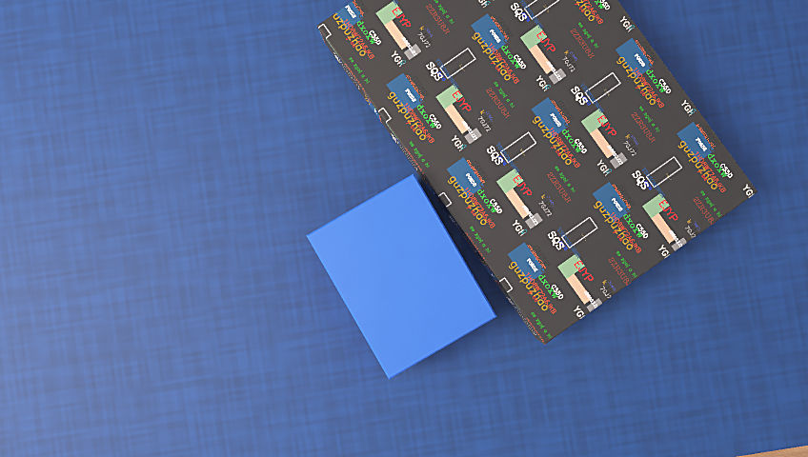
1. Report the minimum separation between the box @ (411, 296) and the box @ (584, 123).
0.4 centimetres
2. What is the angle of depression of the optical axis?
88 degrees
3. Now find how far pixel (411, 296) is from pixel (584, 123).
13.0 centimetres
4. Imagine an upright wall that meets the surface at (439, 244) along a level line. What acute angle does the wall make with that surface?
90 degrees
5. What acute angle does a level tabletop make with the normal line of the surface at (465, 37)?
90 degrees
